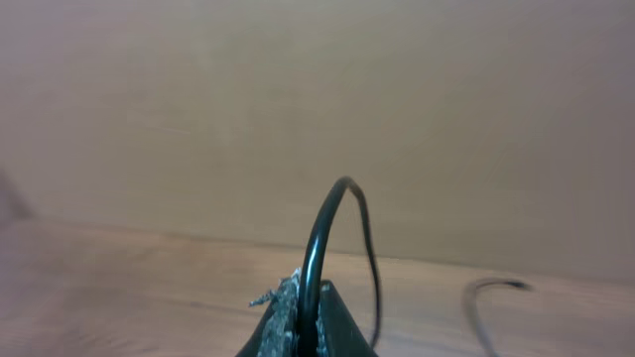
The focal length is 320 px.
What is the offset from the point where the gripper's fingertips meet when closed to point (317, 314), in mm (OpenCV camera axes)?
(1, -2, -19)

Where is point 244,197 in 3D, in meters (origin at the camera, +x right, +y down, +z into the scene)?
(-0.145, 0.043, 0.665)

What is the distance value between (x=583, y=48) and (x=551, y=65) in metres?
0.035

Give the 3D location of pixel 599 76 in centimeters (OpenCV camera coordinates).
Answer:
(35.4, -12.4, 39.6)

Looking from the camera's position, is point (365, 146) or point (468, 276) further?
point (468, 276)

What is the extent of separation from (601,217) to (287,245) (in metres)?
0.555

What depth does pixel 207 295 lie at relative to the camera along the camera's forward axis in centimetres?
63.4

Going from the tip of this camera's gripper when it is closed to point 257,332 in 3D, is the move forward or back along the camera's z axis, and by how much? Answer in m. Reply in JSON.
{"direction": "back", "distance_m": 0.032}

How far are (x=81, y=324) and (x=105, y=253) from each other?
19.6 centimetres

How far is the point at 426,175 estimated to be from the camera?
53.1 cm

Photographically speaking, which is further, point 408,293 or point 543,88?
point 408,293

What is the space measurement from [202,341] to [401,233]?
403 millimetres

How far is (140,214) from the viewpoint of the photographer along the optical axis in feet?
2.575

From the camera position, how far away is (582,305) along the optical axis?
526 millimetres

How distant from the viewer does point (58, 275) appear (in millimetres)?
726

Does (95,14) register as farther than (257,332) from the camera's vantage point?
Yes

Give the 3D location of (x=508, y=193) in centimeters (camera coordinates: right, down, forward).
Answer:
(30.9, 2.7, 51.1)

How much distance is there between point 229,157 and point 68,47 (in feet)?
1.128

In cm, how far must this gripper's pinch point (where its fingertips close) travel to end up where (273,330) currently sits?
3.4

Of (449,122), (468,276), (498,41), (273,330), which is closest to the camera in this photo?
(273,330)

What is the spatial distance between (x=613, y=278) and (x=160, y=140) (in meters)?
0.858

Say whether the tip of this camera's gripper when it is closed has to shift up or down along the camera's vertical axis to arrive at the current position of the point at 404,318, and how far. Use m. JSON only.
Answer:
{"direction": "down", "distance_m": 0.207}

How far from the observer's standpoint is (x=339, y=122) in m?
0.519

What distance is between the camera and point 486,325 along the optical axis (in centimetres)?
51.8

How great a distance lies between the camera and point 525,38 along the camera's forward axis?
394mm

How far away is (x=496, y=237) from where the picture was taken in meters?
0.560

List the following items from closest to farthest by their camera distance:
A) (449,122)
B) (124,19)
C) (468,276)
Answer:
(449,122), (124,19), (468,276)
